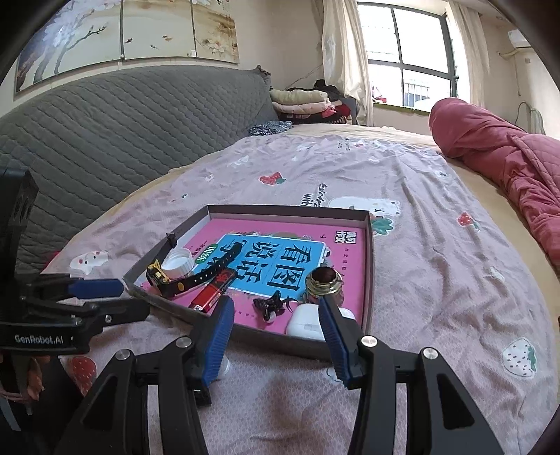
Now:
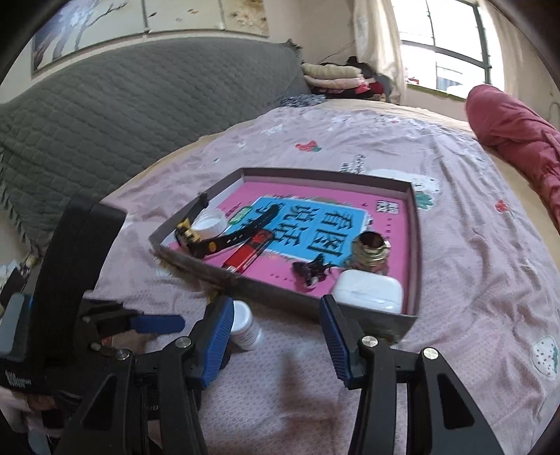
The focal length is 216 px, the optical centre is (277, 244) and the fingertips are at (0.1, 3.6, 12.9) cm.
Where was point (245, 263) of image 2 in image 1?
[210, 301]
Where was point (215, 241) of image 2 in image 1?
[182, 281]
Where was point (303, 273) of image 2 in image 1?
[262, 309]
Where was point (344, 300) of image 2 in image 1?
[299, 334]
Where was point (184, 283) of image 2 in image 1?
[158, 320]
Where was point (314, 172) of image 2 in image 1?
[275, 207]
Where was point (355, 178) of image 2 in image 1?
[314, 211]
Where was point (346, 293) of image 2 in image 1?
[300, 326]
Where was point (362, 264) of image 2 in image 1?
[315, 298]
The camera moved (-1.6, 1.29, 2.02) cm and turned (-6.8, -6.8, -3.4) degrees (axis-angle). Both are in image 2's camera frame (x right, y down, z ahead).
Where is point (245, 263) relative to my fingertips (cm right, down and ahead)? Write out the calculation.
Match in image 1: (210, 301)
Lens distortion: small
Without the rotation = (210, 301) rotated by (6.8, 6.8, 3.4) degrees = (236, 270)
Parallax in x = 236 − 245 = -9 px, too small to triangulate
Estimated depth ≈ 21.6 cm
Right of the camera = (x − centre x) × depth ÷ focal length = (245 − 277) × 21.6 ÷ 216 = -3.2 cm
Down from the camera = (y − centre y) × depth ÷ focal length = (263 − 244) × 21.6 ÷ 216 = 1.9 cm
Offset = (right, down, depth) − fingertips = (-3.2, 1.9, 21.6) − (0.1, 3.6, 12.9) = (-3.3, -1.7, 8.7) cm
Between the fingers? no
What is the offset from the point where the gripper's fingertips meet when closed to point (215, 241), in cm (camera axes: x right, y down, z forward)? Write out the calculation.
Match in image 1: (182, 281)
Lens distortion: small
Without the rotation = (182, 281) rotated by (6.8, 6.8, 3.4) degrees = (211, 249)
Parallax in y = 249 − 241 = 8 px, too small to triangulate
Estimated depth ≈ 23.0 cm
Right of the camera ≈ -6.9 cm
Down from the camera ≈ -0.4 cm
Offset = (right, down, depth) − fingertips = (-6.9, -0.4, 23.0) − (0.1, 3.6, 12.9) = (-7.0, -4.0, 10.1) cm
Between the fingers? no
